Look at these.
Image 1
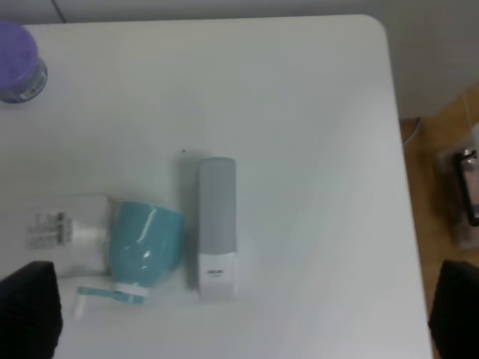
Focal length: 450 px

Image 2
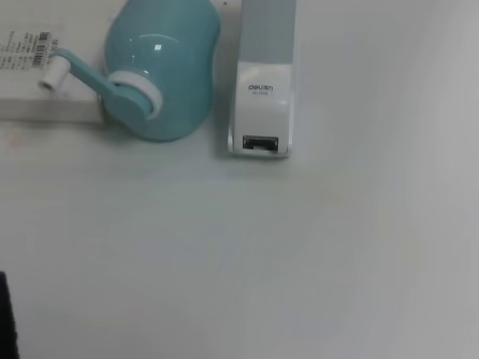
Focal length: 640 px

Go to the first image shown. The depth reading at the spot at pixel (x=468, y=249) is 124.3 centimetres.
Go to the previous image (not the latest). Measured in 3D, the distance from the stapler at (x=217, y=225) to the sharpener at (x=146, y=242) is 6.8 centimetres.
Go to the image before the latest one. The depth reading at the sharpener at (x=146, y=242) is 40.5 centimetres.
